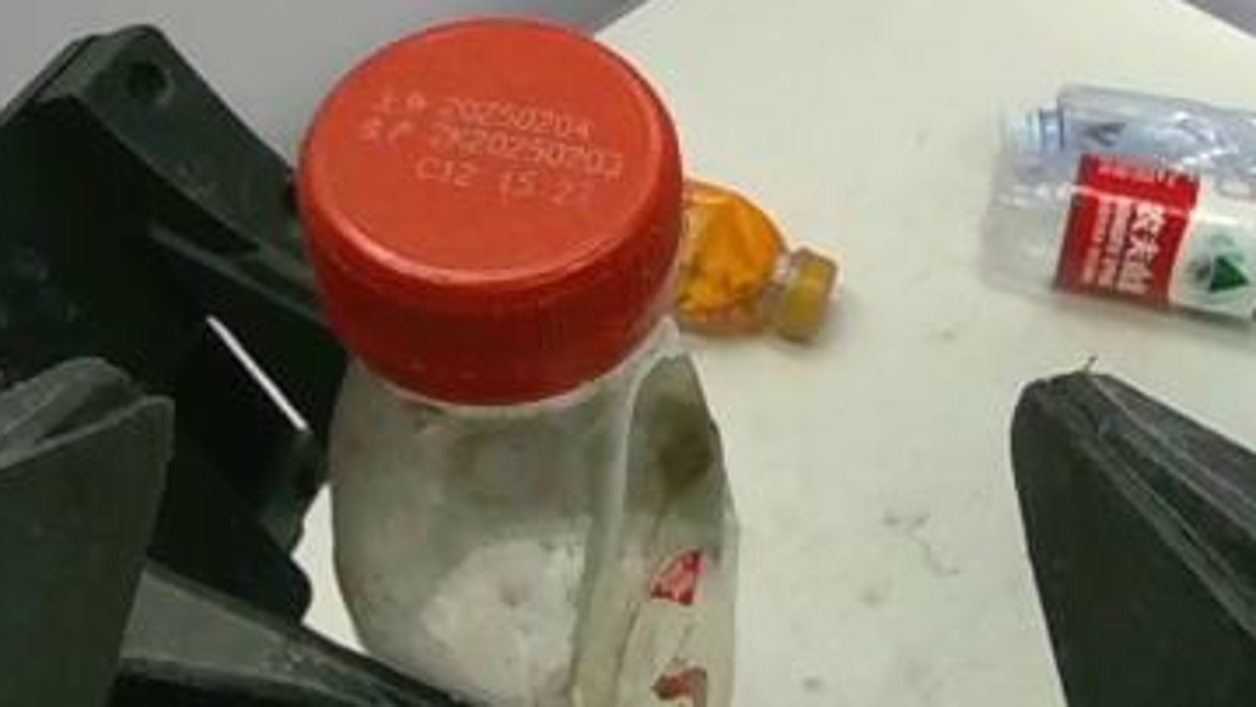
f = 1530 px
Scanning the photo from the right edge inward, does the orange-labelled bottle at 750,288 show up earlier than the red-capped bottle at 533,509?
yes
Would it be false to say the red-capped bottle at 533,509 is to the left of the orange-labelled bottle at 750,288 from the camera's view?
no
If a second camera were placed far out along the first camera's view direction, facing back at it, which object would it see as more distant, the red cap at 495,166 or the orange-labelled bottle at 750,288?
the red cap
